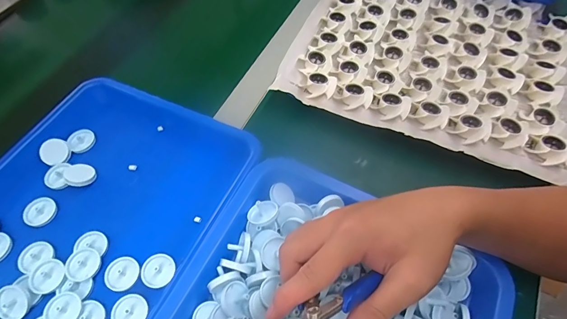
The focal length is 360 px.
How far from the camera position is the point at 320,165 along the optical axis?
0.422 meters

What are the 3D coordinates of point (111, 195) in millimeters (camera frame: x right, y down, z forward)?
(-187, 39, 388)

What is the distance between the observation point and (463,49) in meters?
0.445

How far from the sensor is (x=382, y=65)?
45.9 centimetres

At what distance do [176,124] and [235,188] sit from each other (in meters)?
0.112

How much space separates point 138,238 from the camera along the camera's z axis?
0.360 m

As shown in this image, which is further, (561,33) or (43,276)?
(561,33)

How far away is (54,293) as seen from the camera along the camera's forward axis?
328 millimetres

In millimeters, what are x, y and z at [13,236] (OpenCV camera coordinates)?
(-272, 78, 361)

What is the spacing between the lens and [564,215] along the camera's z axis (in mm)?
283

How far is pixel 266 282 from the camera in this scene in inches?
12.27

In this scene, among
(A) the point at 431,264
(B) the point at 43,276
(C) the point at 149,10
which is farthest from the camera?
(C) the point at 149,10

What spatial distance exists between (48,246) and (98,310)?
88mm

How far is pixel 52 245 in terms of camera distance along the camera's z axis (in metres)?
0.354

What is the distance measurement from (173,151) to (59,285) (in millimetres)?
169

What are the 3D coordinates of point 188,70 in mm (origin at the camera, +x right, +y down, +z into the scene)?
(-377, -354, 1424)

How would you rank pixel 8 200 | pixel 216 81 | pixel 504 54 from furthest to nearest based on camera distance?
pixel 216 81
pixel 504 54
pixel 8 200

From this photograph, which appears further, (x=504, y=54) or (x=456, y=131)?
(x=504, y=54)

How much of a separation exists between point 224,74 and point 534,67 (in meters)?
1.150

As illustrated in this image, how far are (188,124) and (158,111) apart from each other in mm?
42

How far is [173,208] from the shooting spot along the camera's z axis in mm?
379

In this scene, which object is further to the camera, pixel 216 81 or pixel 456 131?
pixel 216 81

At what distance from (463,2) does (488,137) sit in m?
0.227
